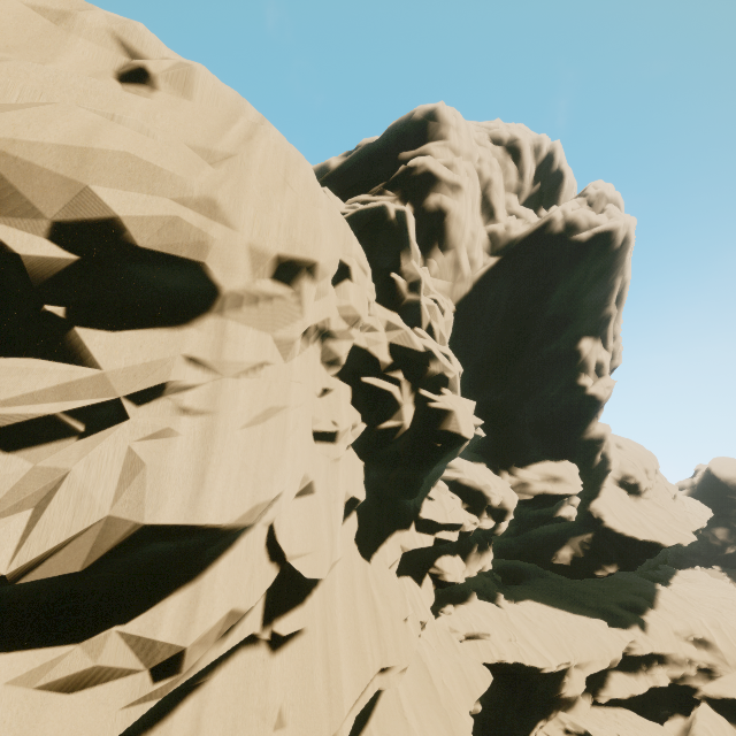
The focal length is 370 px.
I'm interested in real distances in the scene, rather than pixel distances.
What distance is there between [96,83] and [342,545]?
37.2 ft

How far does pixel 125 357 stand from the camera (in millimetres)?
4895

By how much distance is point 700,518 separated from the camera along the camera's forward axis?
121 feet

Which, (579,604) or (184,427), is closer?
(184,427)

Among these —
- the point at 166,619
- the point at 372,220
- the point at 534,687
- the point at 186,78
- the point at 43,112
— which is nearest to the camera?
the point at 43,112

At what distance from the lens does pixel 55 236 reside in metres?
4.40

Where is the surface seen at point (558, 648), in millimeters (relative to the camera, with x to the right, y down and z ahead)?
(10950, 16110, 21172)

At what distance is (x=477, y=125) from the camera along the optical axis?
2855cm

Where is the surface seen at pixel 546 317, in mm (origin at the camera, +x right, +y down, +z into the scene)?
(13644, -3817, 28078)

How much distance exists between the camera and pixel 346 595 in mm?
10094

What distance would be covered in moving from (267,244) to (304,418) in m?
4.41

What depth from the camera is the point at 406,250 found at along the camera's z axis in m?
15.7

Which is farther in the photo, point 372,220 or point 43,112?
point 372,220

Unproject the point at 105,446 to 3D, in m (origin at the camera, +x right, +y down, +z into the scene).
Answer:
(-3.32, 1.00, 4.65)

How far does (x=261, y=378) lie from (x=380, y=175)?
67.2 feet

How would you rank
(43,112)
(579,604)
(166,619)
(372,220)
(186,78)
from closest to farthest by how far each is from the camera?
(43,112) < (166,619) < (186,78) < (372,220) < (579,604)

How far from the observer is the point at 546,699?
20.6 m

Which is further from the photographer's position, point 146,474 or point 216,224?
point 216,224

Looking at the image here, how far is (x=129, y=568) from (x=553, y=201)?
37.4 meters

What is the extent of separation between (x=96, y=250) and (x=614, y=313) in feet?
119

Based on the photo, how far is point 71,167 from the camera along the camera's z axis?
4.37m

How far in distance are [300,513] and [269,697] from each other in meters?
3.27

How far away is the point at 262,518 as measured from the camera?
717cm
